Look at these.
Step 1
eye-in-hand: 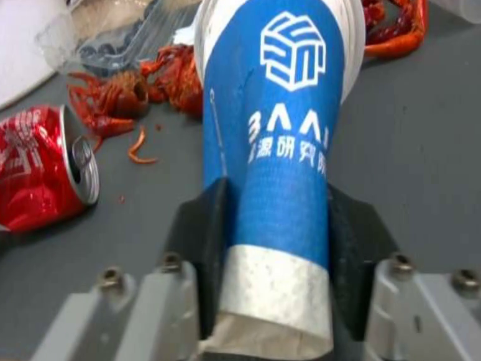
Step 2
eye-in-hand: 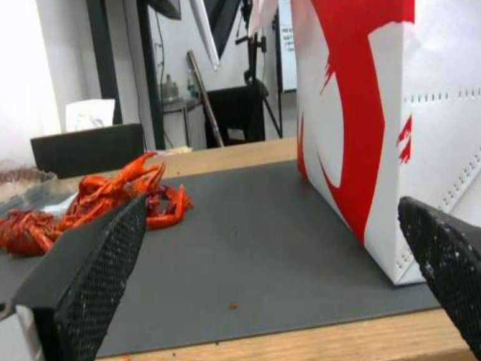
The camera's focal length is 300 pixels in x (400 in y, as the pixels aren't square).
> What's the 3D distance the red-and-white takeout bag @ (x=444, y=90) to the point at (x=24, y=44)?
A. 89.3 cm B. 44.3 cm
A
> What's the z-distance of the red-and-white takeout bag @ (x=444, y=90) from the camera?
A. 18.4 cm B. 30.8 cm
A
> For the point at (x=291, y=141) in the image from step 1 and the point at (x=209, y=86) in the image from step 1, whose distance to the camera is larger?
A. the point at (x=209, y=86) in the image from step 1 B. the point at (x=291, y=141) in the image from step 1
A
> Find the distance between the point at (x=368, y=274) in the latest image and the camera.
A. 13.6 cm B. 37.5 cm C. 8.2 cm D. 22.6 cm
D
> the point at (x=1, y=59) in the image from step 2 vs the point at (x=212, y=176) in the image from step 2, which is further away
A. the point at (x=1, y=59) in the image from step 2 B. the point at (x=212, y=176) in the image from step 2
A
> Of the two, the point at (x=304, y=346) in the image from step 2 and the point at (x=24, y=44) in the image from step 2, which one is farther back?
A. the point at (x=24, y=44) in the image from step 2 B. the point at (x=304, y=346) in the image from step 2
A
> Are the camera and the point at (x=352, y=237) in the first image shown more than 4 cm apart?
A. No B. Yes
B
